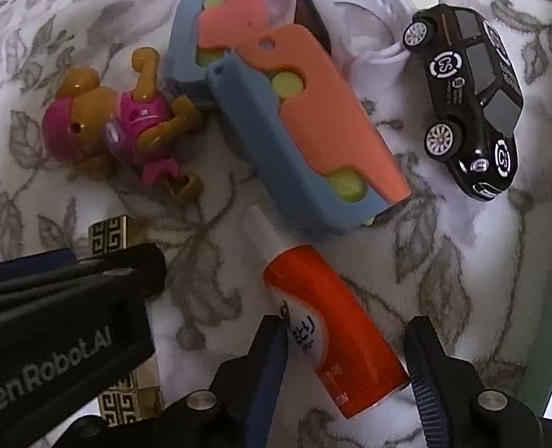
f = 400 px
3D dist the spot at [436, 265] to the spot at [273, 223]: 56 mm
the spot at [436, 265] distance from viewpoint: 123 mm
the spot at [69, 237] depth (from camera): 166 mm
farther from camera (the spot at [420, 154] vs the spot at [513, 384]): The spot at [420, 154]
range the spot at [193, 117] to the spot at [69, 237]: 83 mm
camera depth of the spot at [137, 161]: 145 mm
